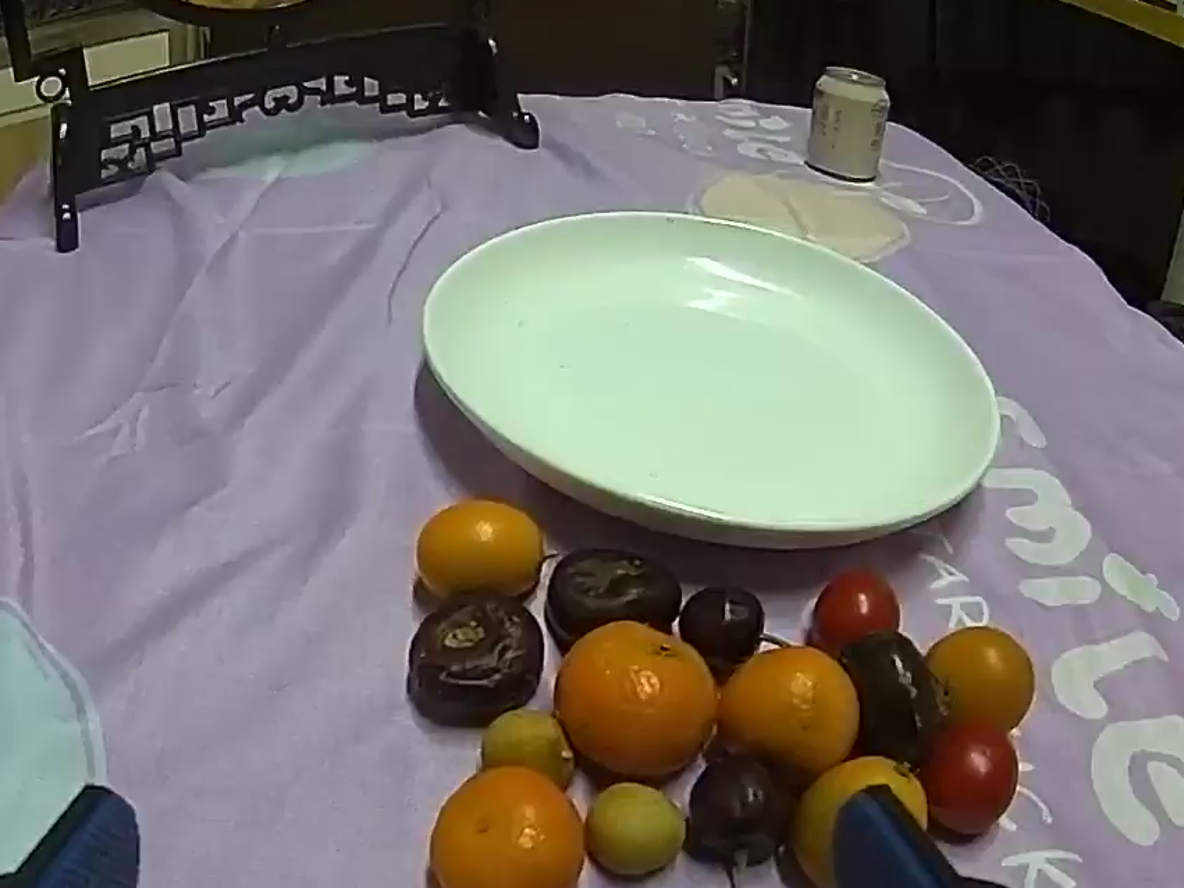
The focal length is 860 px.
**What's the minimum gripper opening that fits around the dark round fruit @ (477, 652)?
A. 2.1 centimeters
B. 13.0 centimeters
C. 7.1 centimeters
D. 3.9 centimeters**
D. 3.9 centimeters

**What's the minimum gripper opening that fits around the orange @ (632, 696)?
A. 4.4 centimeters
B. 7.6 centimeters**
A. 4.4 centimeters

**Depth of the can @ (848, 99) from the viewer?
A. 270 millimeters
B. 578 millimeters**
B. 578 millimeters

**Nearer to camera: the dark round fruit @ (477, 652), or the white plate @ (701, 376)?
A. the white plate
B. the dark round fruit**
B. the dark round fruit

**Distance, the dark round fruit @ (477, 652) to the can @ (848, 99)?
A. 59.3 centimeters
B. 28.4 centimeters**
A. 59.3 centimeters

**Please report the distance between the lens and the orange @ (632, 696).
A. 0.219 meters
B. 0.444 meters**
A. 0.219 meters

